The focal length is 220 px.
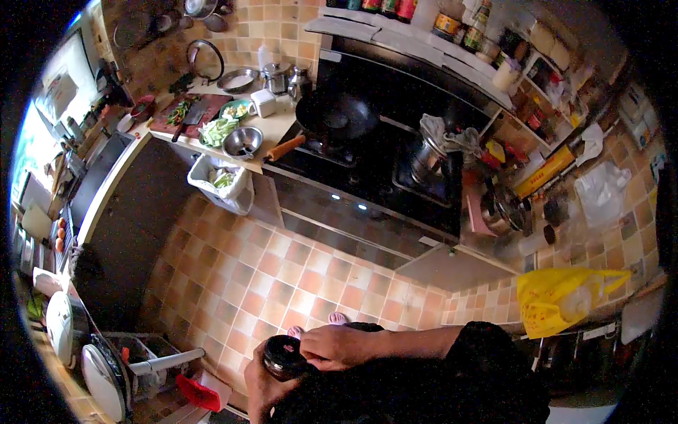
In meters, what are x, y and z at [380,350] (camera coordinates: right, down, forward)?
(0.063, 0.216, 0.303)

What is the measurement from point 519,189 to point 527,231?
0.212 metres

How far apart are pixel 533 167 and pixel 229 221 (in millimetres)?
1815

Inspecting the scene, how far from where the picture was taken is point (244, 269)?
130.7 centimetres

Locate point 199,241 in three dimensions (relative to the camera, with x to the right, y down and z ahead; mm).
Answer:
(-942, 159, 1219)

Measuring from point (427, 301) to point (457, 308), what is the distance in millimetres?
239

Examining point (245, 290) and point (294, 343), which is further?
point (245, 290)

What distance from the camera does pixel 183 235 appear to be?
45.91 inches

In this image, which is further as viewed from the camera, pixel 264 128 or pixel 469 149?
pixel 264 128

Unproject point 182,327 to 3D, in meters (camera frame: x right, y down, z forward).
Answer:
(-1.070, 0.742, 1.032)

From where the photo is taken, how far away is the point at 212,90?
0.873 meters

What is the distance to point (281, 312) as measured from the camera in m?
1.249

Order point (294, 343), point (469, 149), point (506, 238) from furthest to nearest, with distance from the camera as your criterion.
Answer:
point (506, 238) → point (469, 149) → point (294, 343)

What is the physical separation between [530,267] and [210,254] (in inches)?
73.30

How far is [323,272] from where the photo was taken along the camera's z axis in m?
1.420

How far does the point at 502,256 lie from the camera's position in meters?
0.805

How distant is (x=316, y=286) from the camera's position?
1383mm

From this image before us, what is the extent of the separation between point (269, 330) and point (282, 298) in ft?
0.783

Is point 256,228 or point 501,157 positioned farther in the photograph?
point 256,228

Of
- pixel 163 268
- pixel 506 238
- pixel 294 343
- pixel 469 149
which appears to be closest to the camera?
pixel 294 343

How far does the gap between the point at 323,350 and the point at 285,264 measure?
112.5 centimetres

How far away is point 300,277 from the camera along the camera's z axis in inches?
54.41

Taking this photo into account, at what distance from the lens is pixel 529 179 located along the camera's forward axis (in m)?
0.770
